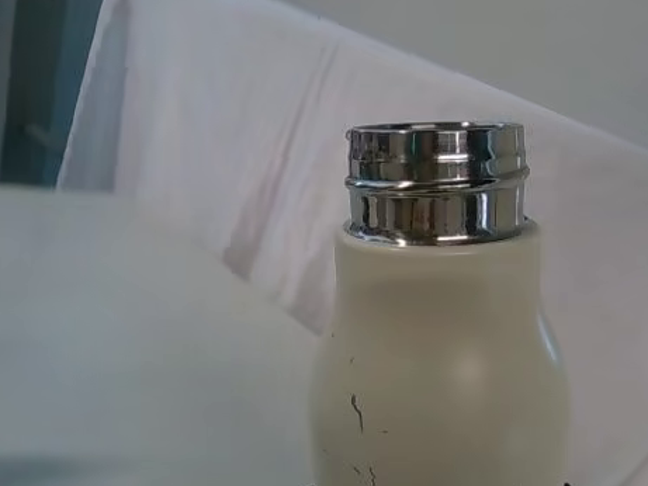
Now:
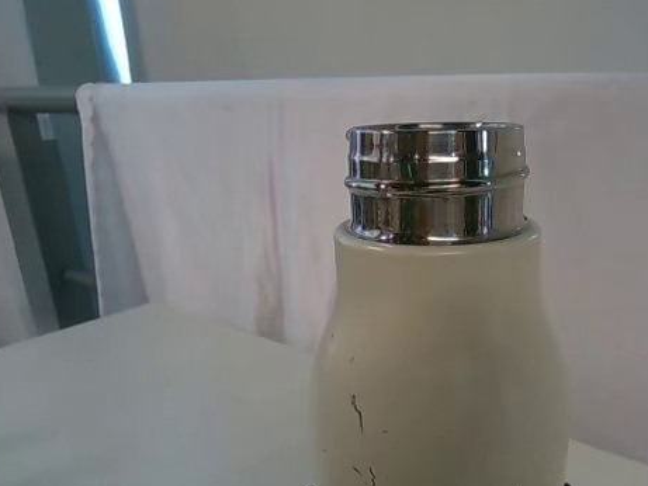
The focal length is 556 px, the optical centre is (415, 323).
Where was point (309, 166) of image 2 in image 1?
[342, 122]
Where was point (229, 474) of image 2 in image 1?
[178, 401]
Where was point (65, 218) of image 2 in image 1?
[47, 67]
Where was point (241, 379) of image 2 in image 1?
[204, 307]
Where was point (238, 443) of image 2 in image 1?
[191, 372]
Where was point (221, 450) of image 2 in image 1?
[173, 374]
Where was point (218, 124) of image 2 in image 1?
[261, 42]
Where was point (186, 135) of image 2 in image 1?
[221, 39]
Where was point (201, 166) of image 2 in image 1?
[226, 76]
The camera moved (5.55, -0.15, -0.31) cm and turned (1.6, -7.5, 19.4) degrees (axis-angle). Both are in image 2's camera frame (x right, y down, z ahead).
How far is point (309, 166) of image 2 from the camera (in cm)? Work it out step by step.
Match in image 1: (342, 122)
Lens distortion: small
Without the rotation = (342, 122) rotated by (-1.6, 7.5, -19.4) degrees = (356, 165)
Shift in x = 356 - 309 = 47 px
Pixels from centre = 356 - 415 = -59 px
Depth = (focal length * move right - pixels from centre * move ahead) / shift = (556 * 5.55 - (-59) * (-0.31)) / 47 = (3085.8 - 18.29) / 47 = 3067.51 / 47 = 65.3 cm
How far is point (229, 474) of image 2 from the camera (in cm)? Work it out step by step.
Match in image 1: (178, 401)
Lens distortion: small
Without the rotation = (178, 401) rotated by (-1.6, 7.5, -19.4) degrees = (297, 473)
Shift in x = 297 - 229 = 68 px
Pixels from centre = 297 - 415 = -118 px
Depth = (focal length * move right - pixels from centre * move ahead) / shift = (556 * 5.55 - (-118) * (-0.31)) / 68 = (3085.8 - 36.58) / 68 = 3049.22 / 68 = 44.8 cm
